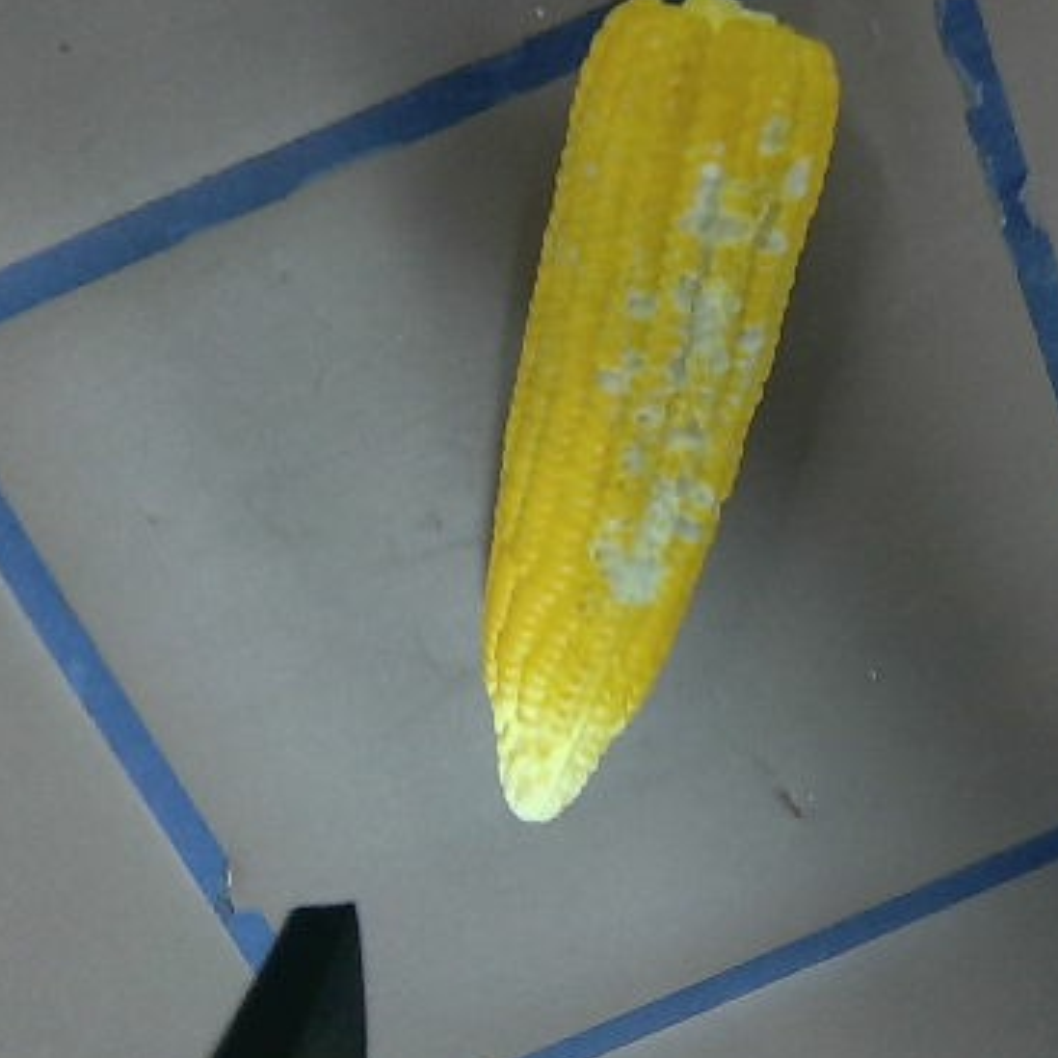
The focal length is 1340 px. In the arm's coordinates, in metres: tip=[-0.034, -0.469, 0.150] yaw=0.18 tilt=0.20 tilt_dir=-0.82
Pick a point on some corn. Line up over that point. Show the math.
Corn: at (648, 423)
Where the gripper would land: (642, 579)
Error right in the image: about 0.002 m
Error up in the image: about 0.033 m
Image right, in the arm's axes = (cos(yaw), sin(yaw)) = (cos(0.18), sin(0.18)) = (0.984, 0.179)
Image up, in the arm's axes = (-sin(yaw), cos(yaw)) = (-0.179, 0.984)
Move = error right * image right + error up * image up = 0.002 * (0.984, 0.179) + 0.033 * (-0.179, 0.984) = (-0.004, 0.033) m
Goal = tip + move = (-0.034, -0.469) + (-0.004, 0.033) = (-0.038, -0.436) m
Distance to move = sqrt((-0.004)^2 + 0.033^2) = 0.033 m
Lined up already (within 0.02 m)? 0.033 >= 0.02, so no
